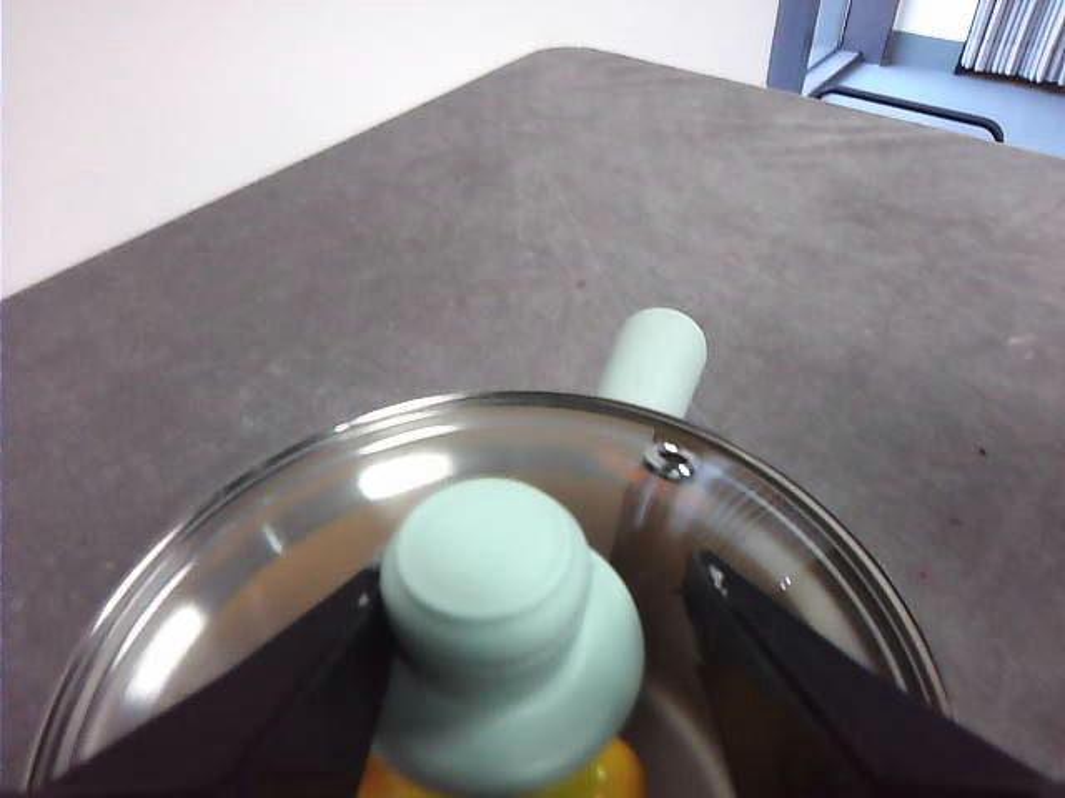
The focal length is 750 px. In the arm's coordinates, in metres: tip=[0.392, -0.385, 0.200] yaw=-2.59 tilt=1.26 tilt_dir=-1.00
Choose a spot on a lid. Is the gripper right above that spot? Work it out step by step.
Lid: at (500, 549)
Going straight down, the gripper lands at: (544, 552)
Error right in the picture ≈ -0.005 m
Error up in the picture ≈ -0.017 m
Picture right, in the arm's axes = (cos(yaw), sin(yaw)) = (cos(-2.59), sin(-2.59)) = (-0.852, -0.524)
Picture up, in the arm's axes = (-sin(yaw), cos(yaw)) = (0.524, -0.852)
Move = error right * picture right + error up * picture up = -0.005 * (-0.852, -0.524) + (-0.017) * (0.524, -0.852) = (-0.005, 0.017) m
New position = tip + move = (0.392, -0.385) + (-0.005, 0.017) = (0.387, -0.368) m
Distance to move = sqrt((-0.005)^2 + 0.017^2) = 0.018 m
Lined up (within 0.02 m)? 0.018 < 0.02, so yes
